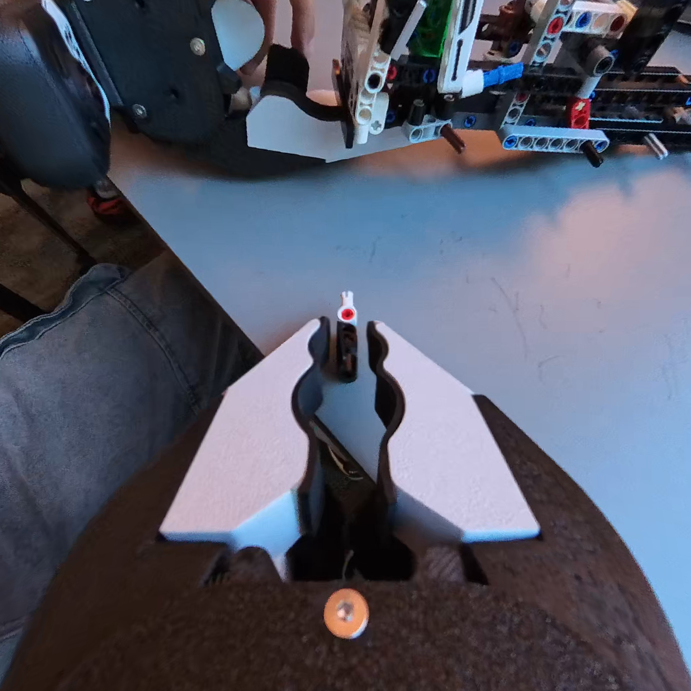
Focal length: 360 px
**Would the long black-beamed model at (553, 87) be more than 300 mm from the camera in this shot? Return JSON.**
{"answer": false}

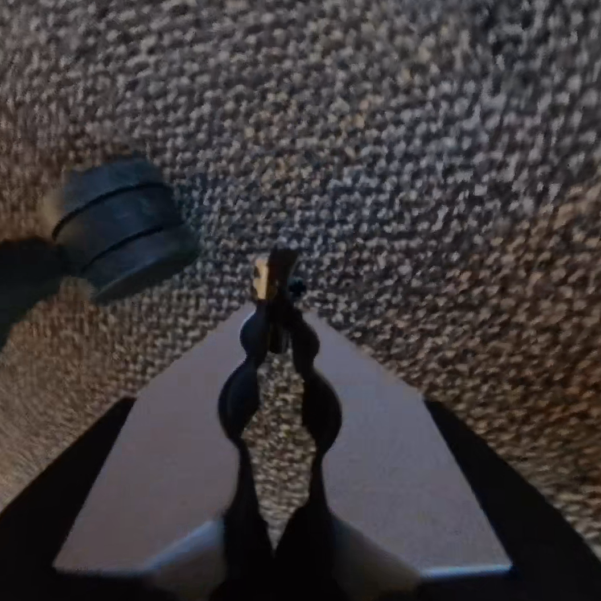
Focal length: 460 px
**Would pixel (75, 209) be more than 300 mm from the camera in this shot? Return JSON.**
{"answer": false}

